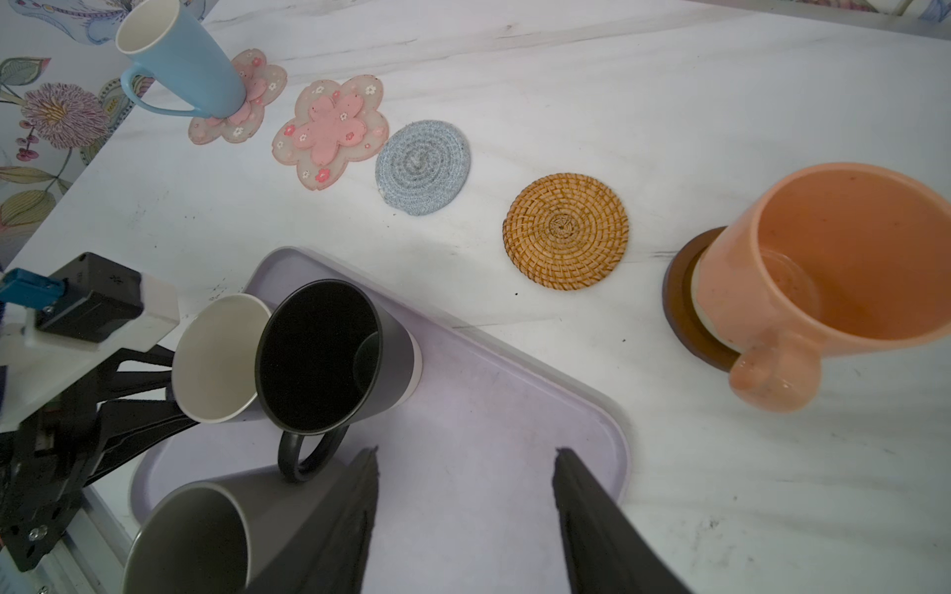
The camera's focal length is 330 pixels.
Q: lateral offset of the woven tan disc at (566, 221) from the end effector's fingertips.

right 0.090m

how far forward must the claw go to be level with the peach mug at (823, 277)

approx. 0.141m

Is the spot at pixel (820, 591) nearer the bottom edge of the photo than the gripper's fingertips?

yes

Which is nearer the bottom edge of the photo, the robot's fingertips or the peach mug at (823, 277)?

the robot's fingertips

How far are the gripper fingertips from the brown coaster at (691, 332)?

approx. 0.230m

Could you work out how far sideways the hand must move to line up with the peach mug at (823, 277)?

right 0.240m

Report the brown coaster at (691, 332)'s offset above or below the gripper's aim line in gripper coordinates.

down 0.054m

